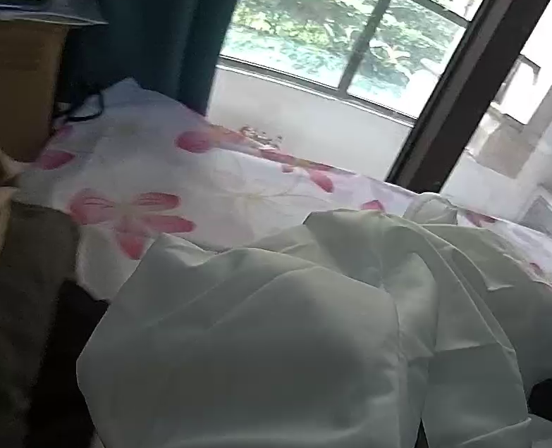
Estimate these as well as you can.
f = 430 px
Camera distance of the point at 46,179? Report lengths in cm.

29.4 cm

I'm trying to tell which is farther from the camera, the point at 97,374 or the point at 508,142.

the point at 508,142

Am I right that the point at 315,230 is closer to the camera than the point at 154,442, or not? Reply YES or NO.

NO

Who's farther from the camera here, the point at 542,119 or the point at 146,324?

the point at 542,119

